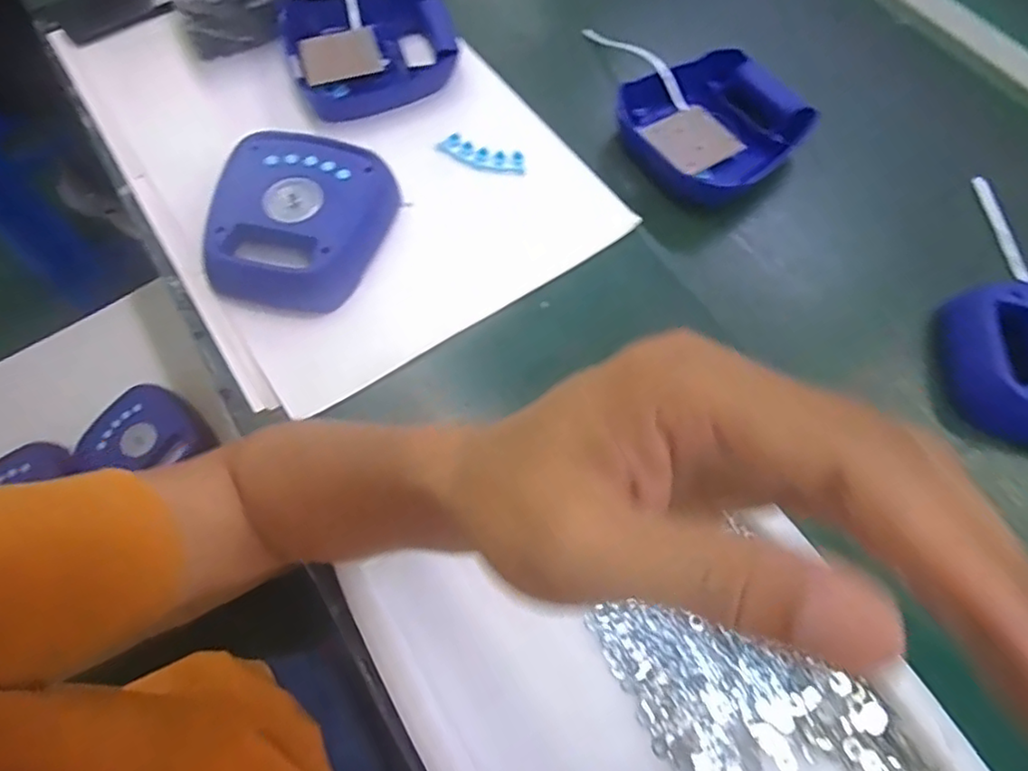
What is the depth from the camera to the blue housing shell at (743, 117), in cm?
64.7
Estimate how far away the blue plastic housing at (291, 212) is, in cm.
57.1
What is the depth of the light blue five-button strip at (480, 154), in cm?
63.2
